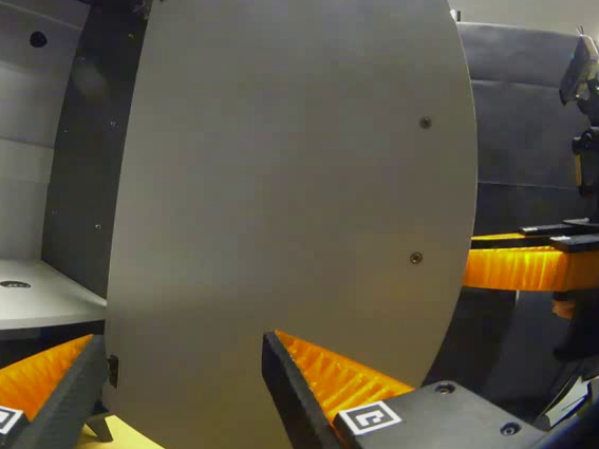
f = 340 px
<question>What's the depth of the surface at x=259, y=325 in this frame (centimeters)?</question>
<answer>Approximately 27 cm.</answer>
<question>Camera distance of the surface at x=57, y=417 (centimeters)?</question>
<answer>Approximately 7 cm.</answer>
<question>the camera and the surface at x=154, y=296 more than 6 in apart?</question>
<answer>Yes.</answer>
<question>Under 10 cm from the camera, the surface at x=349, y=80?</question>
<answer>No.</answer>
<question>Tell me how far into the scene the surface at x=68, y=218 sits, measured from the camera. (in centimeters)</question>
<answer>Approximately 44 cm.</answer>
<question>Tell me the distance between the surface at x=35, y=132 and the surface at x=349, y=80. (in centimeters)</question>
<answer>Approximately 56 cm.</answer>
